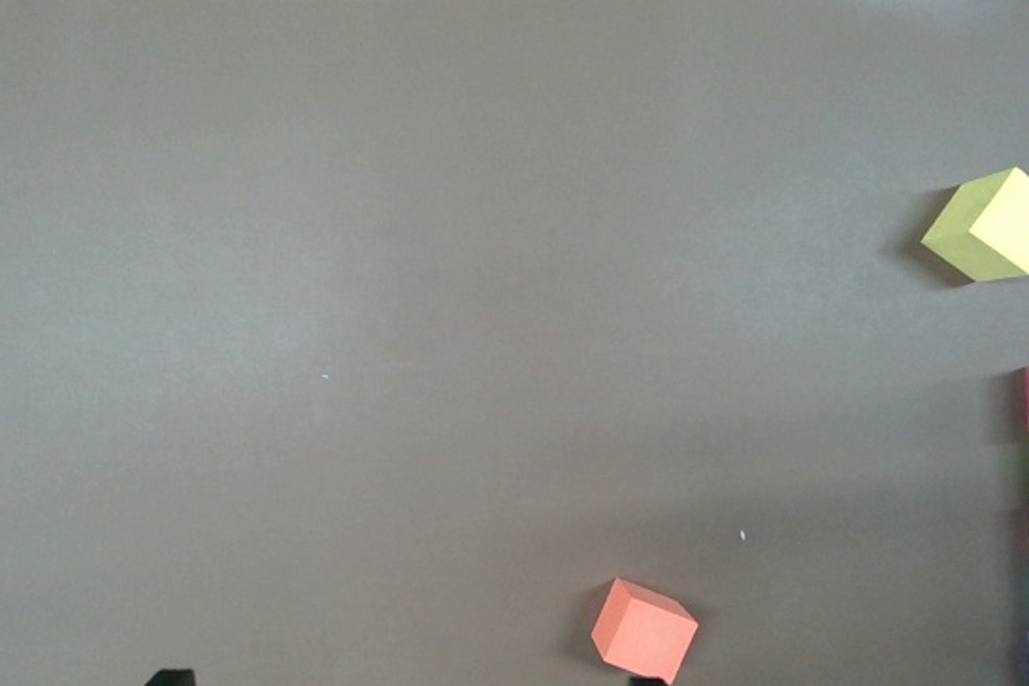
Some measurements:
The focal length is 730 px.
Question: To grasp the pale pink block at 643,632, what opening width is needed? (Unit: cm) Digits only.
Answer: 7.6

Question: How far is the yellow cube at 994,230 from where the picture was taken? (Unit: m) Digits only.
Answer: 0.572

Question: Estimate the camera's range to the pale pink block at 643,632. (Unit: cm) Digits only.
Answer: 60.8

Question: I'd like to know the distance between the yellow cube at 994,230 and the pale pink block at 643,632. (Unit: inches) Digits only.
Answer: 16.7

